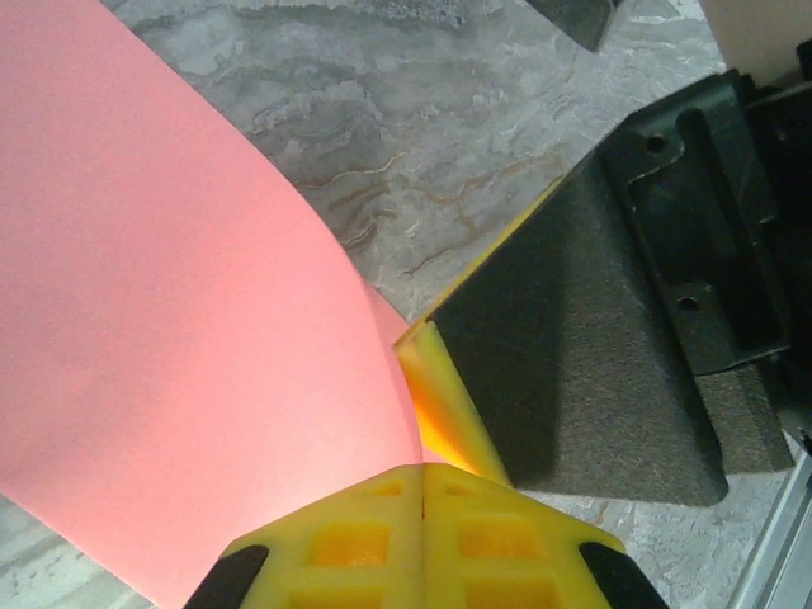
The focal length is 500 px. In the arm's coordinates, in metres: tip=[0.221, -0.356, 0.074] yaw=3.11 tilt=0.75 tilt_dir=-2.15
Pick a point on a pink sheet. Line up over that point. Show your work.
Pink sheet: at (201, 379)
Going straight down, the gripper lands at: (335, 457)
Offset right in the image ≈ -0.038 m
Offset up in the image ≈ 0.022 m
Image right, in the arm's axes = (cos(yaw), sin(yaw)) = (cos(3.11), sin(3.11)) = (-1.000, 0.032)
Image up, in the arm's axes = (-sin(yaw), cos(yaw)) = (-0.032, -1.000)
Move = offset right × image right + offset up × image up = -0.038 × (-1.000, 0.032) + 0.022 × (-0.032, -1.000) = (0.037, -0.023) m
Goal = tip + move = (0.221, -0.356) + (0.037, -0.023) = (0.258, -0.379) m
Length of the move = √(0.037² + (-0.023)²) = 0.044 m
Lined up before the move (within 0.02 m)? 0.044 ≥ 0.02, so no
